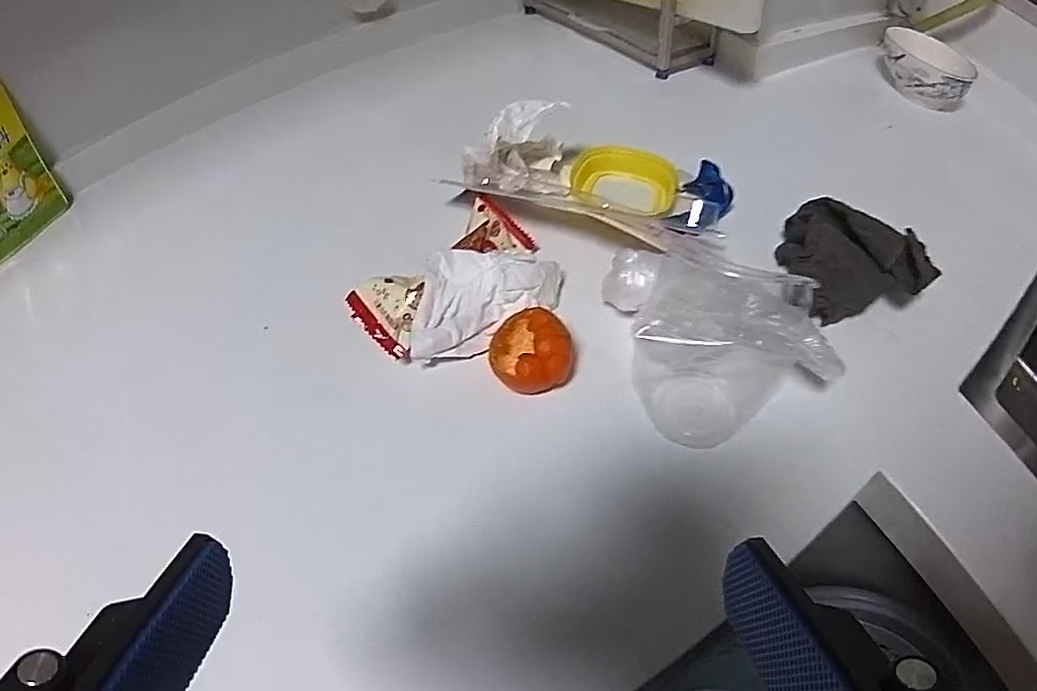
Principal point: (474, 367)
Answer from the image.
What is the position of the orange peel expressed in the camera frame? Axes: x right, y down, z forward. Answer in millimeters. (25, -10, 305)
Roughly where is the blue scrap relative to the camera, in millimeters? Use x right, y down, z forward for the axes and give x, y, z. (160, -126, 394)
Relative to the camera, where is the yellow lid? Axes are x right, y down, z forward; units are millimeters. (106, -136, 420)
